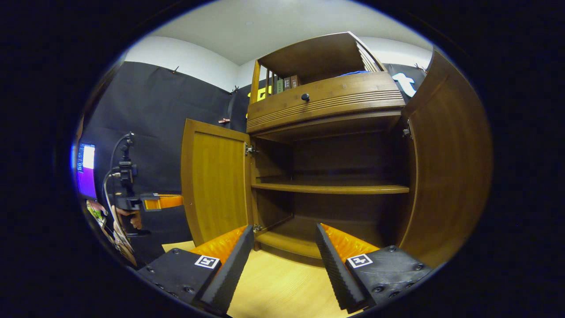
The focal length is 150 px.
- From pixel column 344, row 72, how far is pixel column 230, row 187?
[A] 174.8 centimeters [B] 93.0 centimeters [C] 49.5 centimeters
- B
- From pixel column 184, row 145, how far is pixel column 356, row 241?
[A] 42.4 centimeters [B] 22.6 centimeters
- A
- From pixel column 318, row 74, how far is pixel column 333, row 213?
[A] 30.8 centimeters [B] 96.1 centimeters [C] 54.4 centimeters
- B
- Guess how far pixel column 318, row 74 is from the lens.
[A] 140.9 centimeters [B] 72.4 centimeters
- B
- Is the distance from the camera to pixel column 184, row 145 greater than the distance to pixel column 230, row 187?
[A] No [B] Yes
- A
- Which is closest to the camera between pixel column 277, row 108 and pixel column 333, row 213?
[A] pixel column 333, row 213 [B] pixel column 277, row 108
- B
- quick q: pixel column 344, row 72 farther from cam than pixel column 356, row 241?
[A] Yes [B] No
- A
